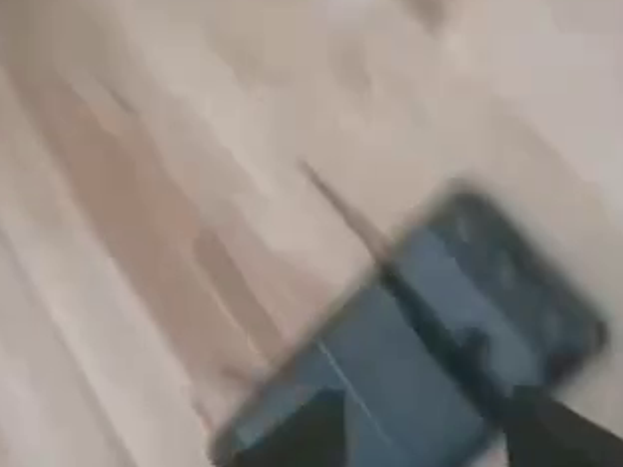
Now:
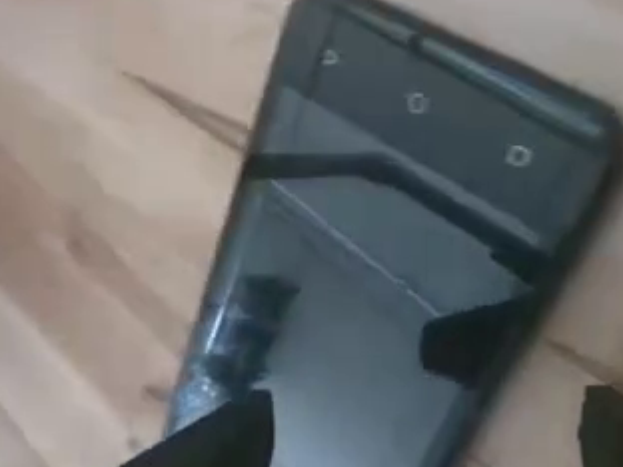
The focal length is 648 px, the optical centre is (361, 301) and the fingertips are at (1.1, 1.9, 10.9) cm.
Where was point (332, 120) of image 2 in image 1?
[460, 274]
